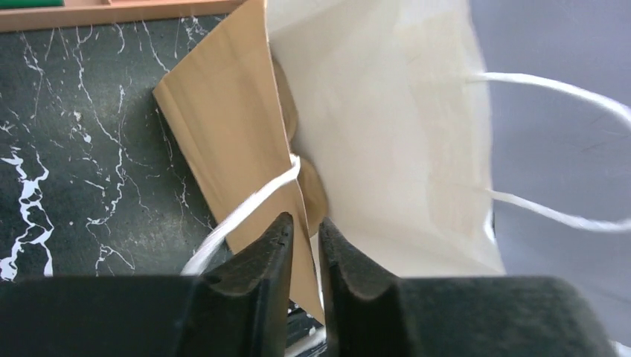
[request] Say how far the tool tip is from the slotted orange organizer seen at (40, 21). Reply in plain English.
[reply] The straight-line distance between the gripper tips and the slotted orange organizer seen at (40, 21) is 29.2 centimetres.
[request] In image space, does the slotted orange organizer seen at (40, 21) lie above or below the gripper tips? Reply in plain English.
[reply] In the image, the slotted orange organizer seen at (40, 21) is above the gripper tips.
